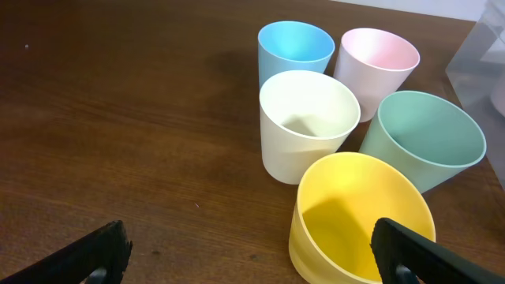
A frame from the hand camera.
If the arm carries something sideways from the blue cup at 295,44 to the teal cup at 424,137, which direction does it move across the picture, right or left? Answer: right
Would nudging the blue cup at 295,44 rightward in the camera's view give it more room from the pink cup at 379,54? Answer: no
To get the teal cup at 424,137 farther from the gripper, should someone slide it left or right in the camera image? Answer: right
